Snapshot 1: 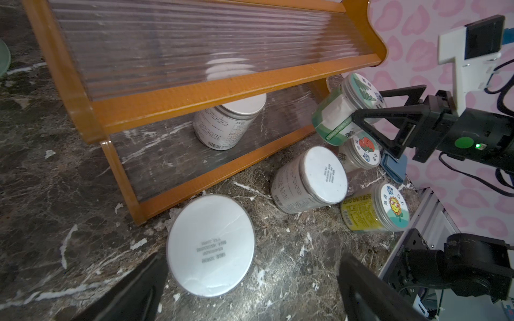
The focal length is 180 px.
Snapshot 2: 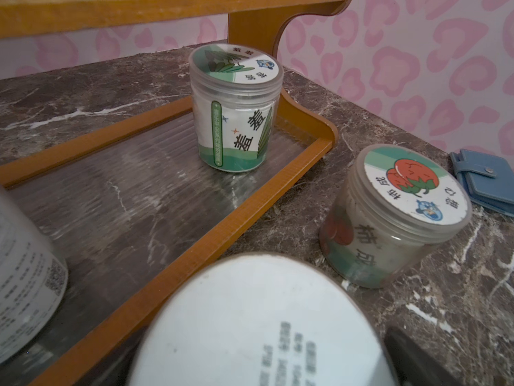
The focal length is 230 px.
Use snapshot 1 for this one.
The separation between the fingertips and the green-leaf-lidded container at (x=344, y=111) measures 27cm.
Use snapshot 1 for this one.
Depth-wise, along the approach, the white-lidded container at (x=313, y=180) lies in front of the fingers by 15cm.
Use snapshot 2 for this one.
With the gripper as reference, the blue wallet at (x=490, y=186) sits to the right.
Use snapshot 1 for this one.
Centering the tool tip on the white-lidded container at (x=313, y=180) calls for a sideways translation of 9cm to the right.
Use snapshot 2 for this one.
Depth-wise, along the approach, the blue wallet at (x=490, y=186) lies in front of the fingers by 22cm.
